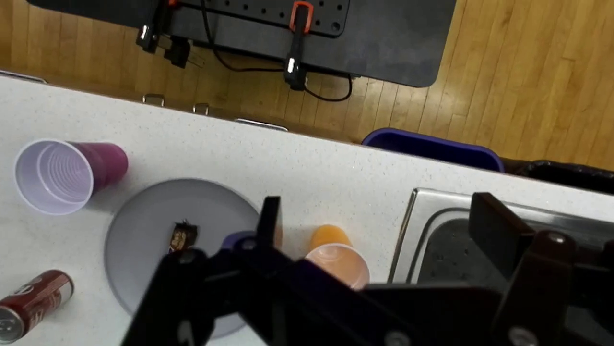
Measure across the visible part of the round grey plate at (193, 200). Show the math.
True size ~ 23.4 cm
Edge pixels: (107, 273), (227, 189)
Apparent size = sqrt((227 - 107)**2 + (273 - 189)**2) = 146 px
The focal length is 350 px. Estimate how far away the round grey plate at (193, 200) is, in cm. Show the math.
Distance = focal length * true size / apparent size = 350 * 23.4 / 146 = 56.1 cm
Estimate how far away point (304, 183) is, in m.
0.533
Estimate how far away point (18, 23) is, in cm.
130.5
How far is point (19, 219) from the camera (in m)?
0.539
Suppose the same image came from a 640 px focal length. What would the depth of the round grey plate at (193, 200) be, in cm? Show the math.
Distance = focal length * true size / apparent size = 640 * 23.4 / 146 = 102.6 cm
